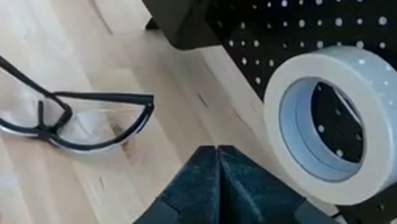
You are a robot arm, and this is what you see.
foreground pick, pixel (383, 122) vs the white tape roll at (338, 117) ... pixel (383, 122)
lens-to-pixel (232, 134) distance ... 0.409 m
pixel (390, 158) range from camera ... 0.283 m
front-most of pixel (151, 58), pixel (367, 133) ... pixel (367, 133)
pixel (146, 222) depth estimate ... 0.066 m
